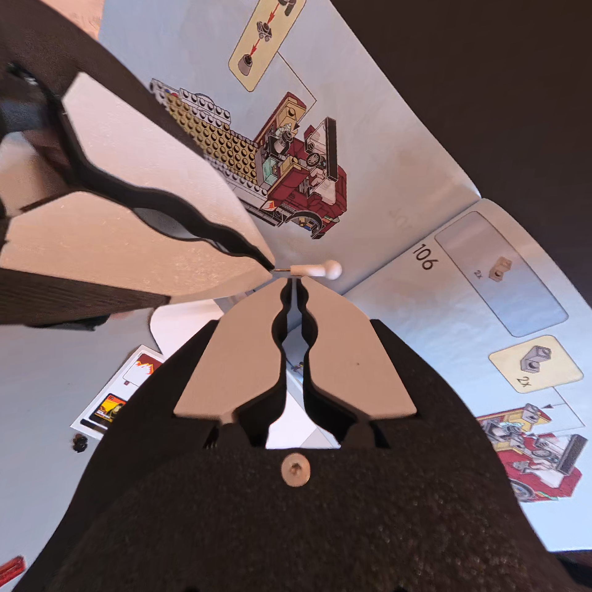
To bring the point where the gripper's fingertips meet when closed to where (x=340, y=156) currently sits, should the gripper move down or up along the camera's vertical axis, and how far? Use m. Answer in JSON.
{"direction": "up", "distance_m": 0.057}

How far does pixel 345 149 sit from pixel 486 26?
60 mm

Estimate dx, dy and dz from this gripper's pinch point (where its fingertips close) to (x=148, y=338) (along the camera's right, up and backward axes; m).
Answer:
(-0.158, -0.054, -0.124)

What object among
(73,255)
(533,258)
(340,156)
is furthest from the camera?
(340,156)

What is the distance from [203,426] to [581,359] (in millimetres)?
140

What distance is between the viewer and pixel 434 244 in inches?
4.32

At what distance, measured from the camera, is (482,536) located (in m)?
0.041

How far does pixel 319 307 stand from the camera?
10.3cm

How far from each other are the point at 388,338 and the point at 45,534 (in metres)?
0.279

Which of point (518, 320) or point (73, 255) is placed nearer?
point (73, 255)

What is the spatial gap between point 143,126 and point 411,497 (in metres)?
0.127

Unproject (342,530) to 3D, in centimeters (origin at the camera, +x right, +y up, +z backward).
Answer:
(0.8, -4.0, -4.2)

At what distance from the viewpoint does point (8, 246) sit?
0.062m

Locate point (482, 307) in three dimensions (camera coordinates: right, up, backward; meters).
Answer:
(0.077, -0.005, -0.103)

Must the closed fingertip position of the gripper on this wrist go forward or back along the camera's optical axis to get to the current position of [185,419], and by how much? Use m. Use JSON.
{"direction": "back", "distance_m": 0.081}

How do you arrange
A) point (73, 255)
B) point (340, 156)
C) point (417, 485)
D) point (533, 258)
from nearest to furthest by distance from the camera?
1. point (417, 485)
2. point (73, 255)
3. point (533, 258)
4. point (340, 156)

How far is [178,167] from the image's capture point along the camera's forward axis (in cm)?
9.2

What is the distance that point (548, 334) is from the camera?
0.320 feet

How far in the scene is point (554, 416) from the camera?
109 millimetres

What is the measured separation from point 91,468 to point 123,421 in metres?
0.010

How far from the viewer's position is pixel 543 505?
0.126 metres

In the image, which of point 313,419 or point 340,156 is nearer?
point 313,419

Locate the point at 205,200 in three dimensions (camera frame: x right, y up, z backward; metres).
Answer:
(-0.036, 0.038, -0.099)

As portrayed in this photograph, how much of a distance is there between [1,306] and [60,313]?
0.011 meters

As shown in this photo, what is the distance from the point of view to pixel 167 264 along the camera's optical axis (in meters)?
0.087

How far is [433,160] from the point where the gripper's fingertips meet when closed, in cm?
8.5
